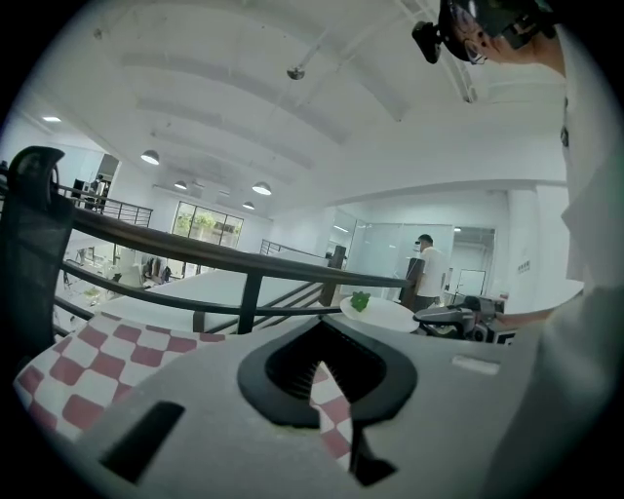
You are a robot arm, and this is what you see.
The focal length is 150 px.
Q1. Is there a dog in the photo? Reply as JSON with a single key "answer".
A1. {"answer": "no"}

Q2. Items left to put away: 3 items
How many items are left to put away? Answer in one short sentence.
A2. There are 3 items left to put away.

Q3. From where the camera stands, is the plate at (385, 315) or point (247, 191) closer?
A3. The plate at (385, 315).

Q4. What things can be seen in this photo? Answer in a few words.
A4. Railing, checkered cloth, white plate, green leafy item, ceiling lamps, people

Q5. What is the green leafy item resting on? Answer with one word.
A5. Plate

